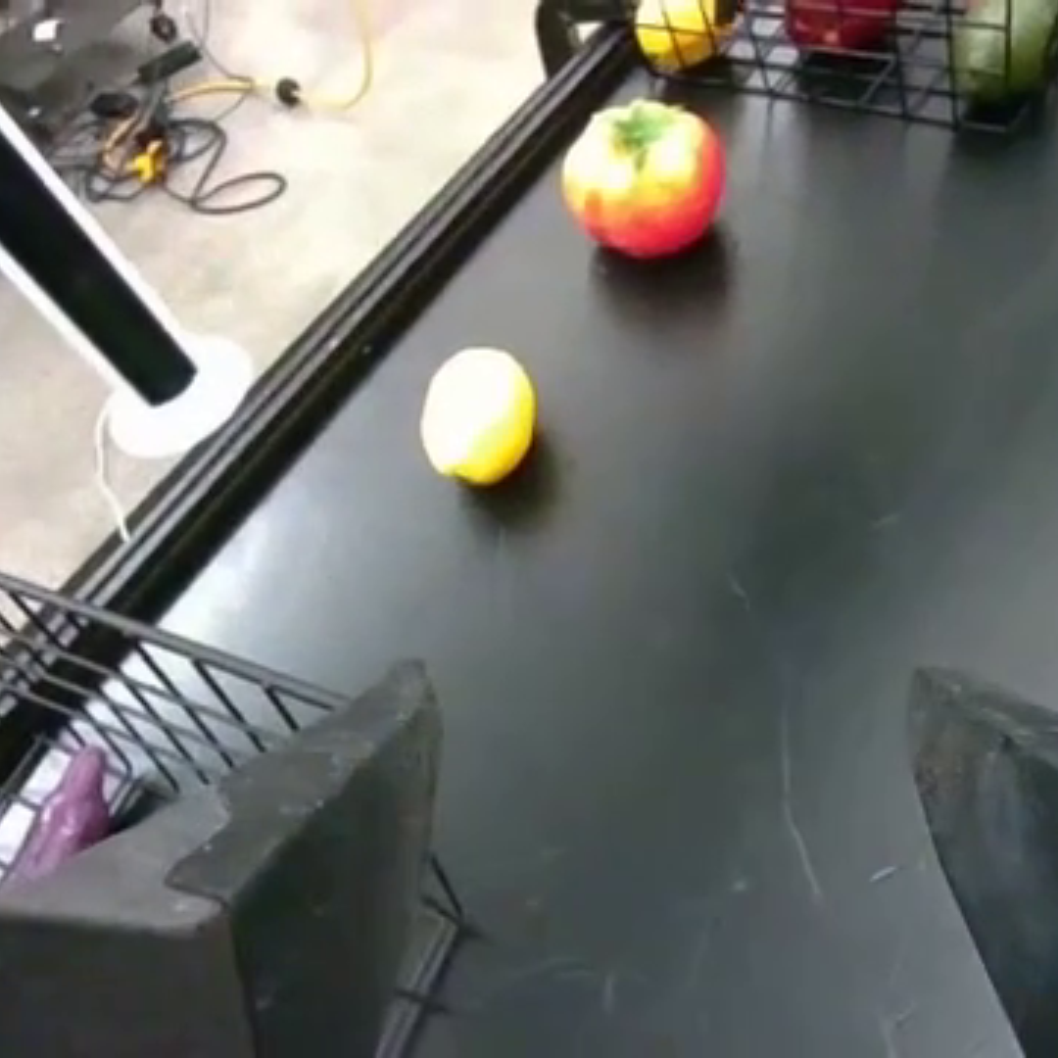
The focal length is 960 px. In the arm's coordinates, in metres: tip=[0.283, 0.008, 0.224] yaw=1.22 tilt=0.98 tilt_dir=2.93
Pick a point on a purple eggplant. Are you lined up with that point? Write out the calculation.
Purple eggplant: pixel (72, 818)
Where the gripper would land, going straight down: (780, 1024)
Gap right in the picture ~ -0.268 m
Gap up in the picture ~ 0.081 m
Picture right, in the arm's axes = (cos(yaw), sin(yaw)) = (cos(1.22), sin(1.22)) = (0.344, 0.939)
Picture up, in the arm's axes = (-sin(yaw), cos(yaw)) = (-0.939, 0.344)
Move = gap right * picture right + gap up * picture up = -0.268 * (0.344, 0.939) + 0.081 * (-0.939, 0.344) = (-0.168, -0.224) m
New position = tip + move = (0.283, 0.008) + (-0.168, -0.224) = (0.115, -0.216) m
Length of the move = sqrt((-0.168)**2 + (-0.224)**2) = 0.280 m
Lined up (within 0.02 m)? 0.280 >= 0.02, so no
